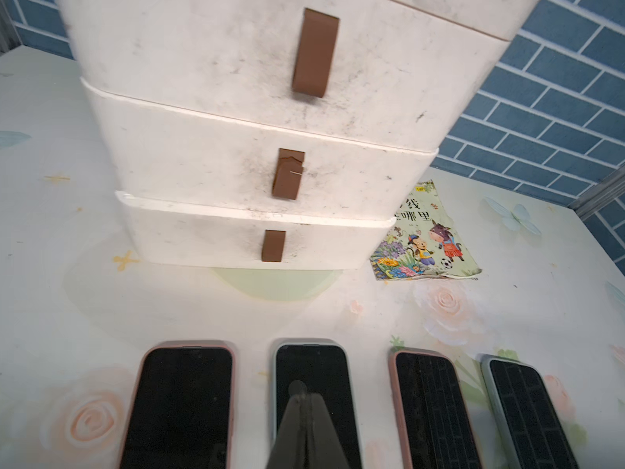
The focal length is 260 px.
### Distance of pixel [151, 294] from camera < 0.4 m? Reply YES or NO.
YES.

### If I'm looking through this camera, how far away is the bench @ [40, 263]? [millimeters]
~230 mm.

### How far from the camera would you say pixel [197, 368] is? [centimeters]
~21.0 cm.

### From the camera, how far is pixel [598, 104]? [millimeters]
~512 mm.

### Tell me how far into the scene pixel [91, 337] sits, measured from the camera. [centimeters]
~20.7 cm.

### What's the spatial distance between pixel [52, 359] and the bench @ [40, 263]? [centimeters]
~8.9 cm.

